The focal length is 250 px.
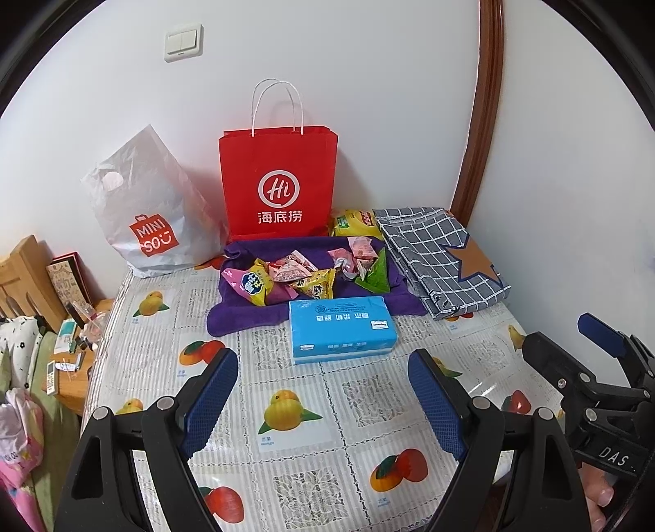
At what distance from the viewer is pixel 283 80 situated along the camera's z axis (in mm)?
400

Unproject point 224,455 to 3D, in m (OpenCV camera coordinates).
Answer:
(-0.127, 0.221, 0.253)

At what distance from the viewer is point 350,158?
574 millimetres

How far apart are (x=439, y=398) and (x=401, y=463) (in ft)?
0.89

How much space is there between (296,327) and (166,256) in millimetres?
339

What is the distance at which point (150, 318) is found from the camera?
402 mm

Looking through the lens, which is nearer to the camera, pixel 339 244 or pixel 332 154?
pixel 332 154

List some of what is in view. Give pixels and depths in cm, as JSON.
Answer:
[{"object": "red paper bag", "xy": [278, 184], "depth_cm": 47.3}, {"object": "yellow bag", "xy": [354, 223], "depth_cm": 61.2}, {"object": "purple cloth", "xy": [242, 315], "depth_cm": 39.8}, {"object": "table", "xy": [303, 458], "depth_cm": 26.4}, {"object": "blue tissue pack", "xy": [342, 329], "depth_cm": 35.5}, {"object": "snack packets", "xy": [305, 274], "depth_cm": 45.0}]

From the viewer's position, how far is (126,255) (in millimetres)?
428

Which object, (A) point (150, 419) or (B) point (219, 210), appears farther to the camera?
(B) point (219, 210)

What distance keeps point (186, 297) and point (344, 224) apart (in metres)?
0.40

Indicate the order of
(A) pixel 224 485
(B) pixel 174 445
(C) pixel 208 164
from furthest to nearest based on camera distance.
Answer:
(C) pixel 208 164, (A) pixel 224 485, (B) pixel 174 445

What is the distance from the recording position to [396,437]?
28.9cm

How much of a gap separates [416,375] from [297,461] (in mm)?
250

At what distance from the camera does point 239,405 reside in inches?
12.25

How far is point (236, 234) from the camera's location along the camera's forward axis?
0.53 m

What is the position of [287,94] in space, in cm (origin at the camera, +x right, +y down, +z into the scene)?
(-7.7, -41.3, 42.7)

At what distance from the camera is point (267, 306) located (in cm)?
40.8
